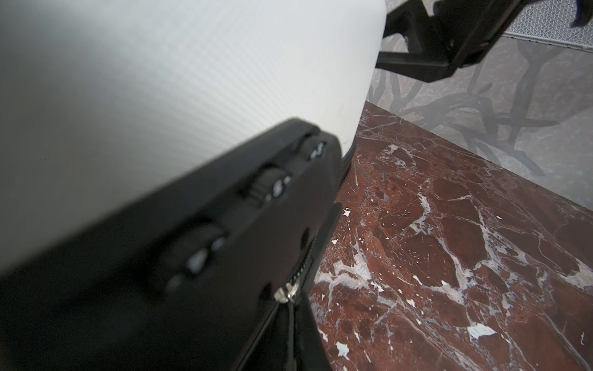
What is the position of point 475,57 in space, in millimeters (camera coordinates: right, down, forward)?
(134, -88, 155)

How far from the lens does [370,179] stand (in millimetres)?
338

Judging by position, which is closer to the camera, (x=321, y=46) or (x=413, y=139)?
(x=321, y=46)

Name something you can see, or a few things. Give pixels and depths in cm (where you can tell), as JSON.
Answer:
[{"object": "white shell", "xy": [192, 80], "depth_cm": 4.0}, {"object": "combination lock", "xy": [272, 186]}, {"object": "silver zipper slider", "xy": [286, 294], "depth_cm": 7.8}]

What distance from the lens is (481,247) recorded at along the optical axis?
26.6 cm

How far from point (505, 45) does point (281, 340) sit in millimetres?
673

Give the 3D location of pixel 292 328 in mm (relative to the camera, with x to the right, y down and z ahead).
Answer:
(-1, 44, 68)

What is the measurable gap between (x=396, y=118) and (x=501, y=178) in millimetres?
259

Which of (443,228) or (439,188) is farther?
(439,188)

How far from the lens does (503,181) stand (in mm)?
403

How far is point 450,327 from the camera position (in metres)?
0.19

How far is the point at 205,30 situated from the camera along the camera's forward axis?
0.04m

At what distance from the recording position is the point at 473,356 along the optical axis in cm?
17.3

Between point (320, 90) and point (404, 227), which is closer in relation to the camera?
point (320, 90)

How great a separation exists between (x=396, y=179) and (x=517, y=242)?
16.9cm

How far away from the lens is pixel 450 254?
0.816 ft

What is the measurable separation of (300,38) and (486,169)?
540 millimetres

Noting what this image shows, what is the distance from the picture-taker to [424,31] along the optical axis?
6.53 inches
